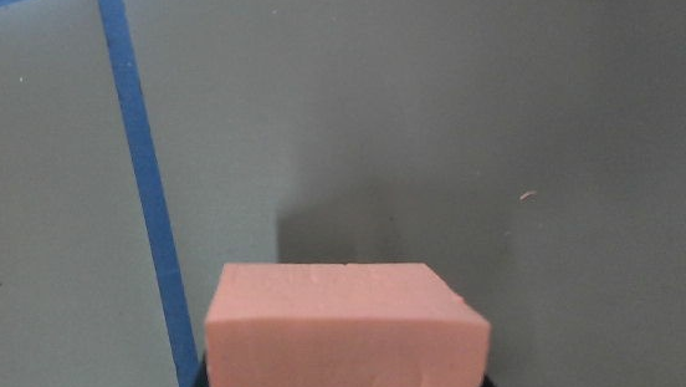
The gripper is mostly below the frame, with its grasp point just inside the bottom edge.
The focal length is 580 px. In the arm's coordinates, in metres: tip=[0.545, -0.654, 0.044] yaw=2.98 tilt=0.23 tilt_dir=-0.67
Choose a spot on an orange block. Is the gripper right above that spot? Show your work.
Orange block: at (342, 362)
Where the gripper would land: (333, 374)
Gap right in the picture: about 0.007 m
Gap up in the picture: about 0.015 m
Picture right, in the arm's axes = (cos(yaw), sin(yaw)) = (cos(2.98), sin(2.98)) = (-0.987, 0.161)
Picture up, in the arm's axes = (-sin(yaw), cos(yaw)) = (-0.161, -0.987)
Move = gap right * picture right + gap up * picture up = 0.007 * (-0.987, 0.161) + 0.015 * (-0.161, -0.987) = (-0.009, -0.014) m
Target = tip + move = (0.545, -0.654) + (-0.009, -0.014) = (0.536, -0.668) m
Distance to move = sqrt((-0.009)^2 + (-0.014)^2) = 0.017 m
Lined up (within 0.02 m)? 0.017 < 0.02, so yes
